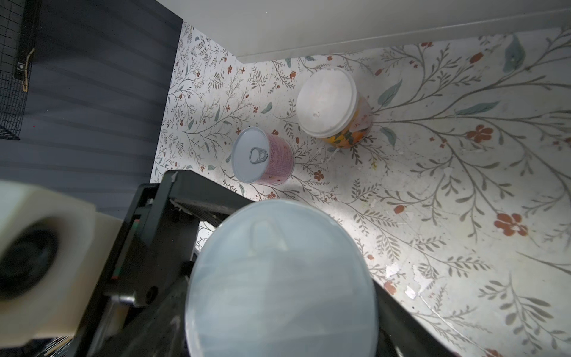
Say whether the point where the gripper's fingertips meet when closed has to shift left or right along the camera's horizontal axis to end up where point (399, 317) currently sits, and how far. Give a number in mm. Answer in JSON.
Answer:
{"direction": "right", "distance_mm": 42}

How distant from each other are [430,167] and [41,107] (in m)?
0.767

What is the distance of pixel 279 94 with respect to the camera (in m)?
0.335

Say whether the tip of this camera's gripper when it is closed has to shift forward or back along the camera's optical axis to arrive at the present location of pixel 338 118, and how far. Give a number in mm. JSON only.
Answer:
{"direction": "forward", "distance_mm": 96}

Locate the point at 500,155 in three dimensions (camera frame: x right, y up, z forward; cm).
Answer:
(19.6, 1.5, 17.4)

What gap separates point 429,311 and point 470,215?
94 millimetres

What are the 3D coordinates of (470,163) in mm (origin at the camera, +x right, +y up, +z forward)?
(181, 9, 185)

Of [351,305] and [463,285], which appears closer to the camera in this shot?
[351,305]

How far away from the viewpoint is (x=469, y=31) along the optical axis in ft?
0.610

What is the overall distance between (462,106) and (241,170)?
0.833 feet

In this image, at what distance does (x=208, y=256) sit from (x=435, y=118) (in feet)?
0.791

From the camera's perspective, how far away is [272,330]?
0.073 metres

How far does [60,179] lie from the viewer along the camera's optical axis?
52.8cm

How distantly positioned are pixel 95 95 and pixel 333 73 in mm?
641

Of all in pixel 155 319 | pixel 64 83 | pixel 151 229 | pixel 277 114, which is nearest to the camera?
pixel 155 319

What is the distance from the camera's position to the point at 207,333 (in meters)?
0.075

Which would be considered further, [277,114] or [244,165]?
[277,114]

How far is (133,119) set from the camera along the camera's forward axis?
610 millimetres

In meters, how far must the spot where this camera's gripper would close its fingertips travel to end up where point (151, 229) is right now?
0.073

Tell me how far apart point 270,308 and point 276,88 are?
323mm

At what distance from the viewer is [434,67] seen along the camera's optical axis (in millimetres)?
207

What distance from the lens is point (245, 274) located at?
3.24 inches

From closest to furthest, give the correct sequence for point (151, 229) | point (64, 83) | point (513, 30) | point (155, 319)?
point (155, 319) → point (151, 229) → point (513, 30) → point (64, 83)

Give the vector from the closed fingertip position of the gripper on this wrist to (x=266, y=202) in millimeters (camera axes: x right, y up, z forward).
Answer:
(-3, 38, 1)

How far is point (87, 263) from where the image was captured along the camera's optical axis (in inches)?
3.86

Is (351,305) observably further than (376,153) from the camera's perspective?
No

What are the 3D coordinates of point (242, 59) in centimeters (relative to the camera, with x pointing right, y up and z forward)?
(-6.3, 20.5, 38.3)
